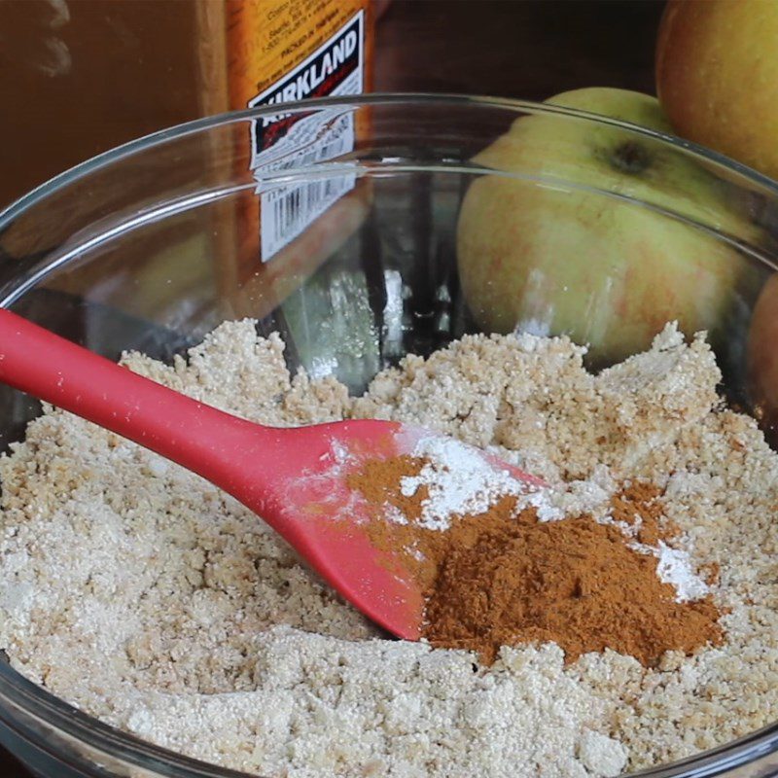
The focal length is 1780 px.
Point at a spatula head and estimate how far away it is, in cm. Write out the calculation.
Position in the image: (351, 515)
Edges: (345, 422), (382, 626)
Size in the image = sqrt((382 - 345)**2 + (626 - 422)**2) = 207 px
Real size ~ 4.9 cm
Depth = focal length * real size / size in the image = 1780 * 4.9 / 207 = 42.1 cm
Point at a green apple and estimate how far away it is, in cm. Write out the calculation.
Position in the image: (597, 231)
Edges: (463, 205), (743, 261)
Size in the image = sqrt((743 - 463)**2 + (261 - 205)**2) = 286 px
Real size ~ 7.5 cm
Depth = focal length * real size / size in the image = 1780 * 7.5 / 286 = 46.7 cm
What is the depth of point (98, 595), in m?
0.403
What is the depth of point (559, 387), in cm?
45.2
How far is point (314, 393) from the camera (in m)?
0.463
